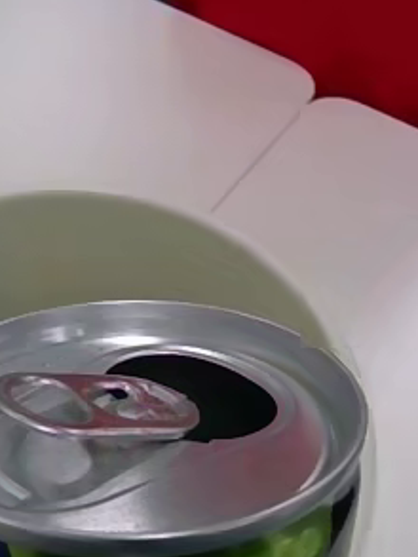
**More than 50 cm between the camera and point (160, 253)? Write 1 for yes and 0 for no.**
0

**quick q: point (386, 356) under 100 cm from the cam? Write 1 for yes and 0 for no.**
1

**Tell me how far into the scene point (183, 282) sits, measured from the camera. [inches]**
Around 12.4 in.

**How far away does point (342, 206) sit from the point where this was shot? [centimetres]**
Around 63.2 cm.

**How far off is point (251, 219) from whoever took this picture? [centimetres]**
Around 61.4 cm.

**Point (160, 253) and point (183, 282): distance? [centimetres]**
Around 1.5 cm.

